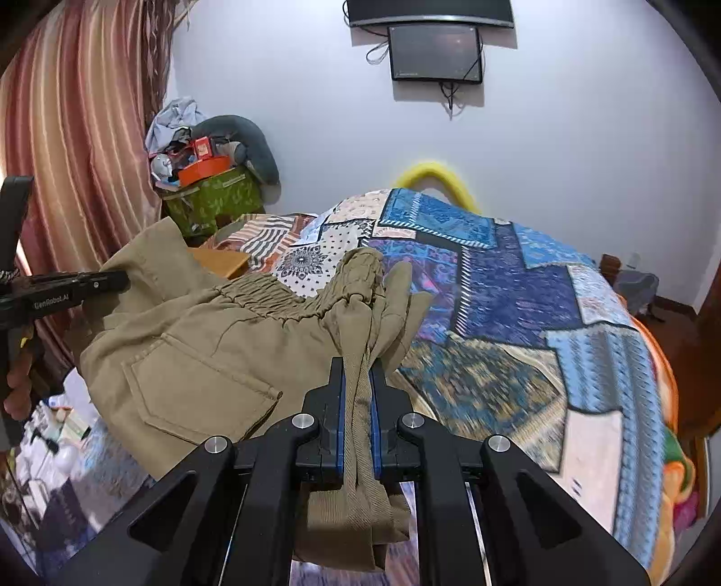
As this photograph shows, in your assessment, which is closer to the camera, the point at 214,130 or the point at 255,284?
the point at 255,284

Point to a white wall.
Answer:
(563, 112)

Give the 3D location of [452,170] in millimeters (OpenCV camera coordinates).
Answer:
(478, -611, 1161)

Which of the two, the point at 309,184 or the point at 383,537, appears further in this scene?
the point at 309,184

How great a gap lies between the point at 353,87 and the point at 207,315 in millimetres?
1336

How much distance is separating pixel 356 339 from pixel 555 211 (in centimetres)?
144.5

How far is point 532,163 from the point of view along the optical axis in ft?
3.20

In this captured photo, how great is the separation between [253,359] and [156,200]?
5.442 ft

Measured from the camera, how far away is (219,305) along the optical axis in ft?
0.71

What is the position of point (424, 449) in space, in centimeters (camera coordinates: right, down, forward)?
(1.9, 3.9, 6.4)

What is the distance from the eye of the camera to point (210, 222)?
4.184 feet

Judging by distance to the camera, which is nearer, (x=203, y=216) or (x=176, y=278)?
(x=176, y=278)

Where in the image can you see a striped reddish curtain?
(76, 112)

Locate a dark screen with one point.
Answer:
[435,52]

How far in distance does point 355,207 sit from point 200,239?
1152 mm

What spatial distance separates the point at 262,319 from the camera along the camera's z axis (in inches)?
7.90

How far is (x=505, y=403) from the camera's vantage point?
0.787 ft

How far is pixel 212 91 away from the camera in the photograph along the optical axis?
4.030ft

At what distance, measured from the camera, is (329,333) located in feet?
0.58

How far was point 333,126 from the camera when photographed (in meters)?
1.21

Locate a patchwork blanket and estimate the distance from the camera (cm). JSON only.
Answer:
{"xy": [517, 288], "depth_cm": 40.7}
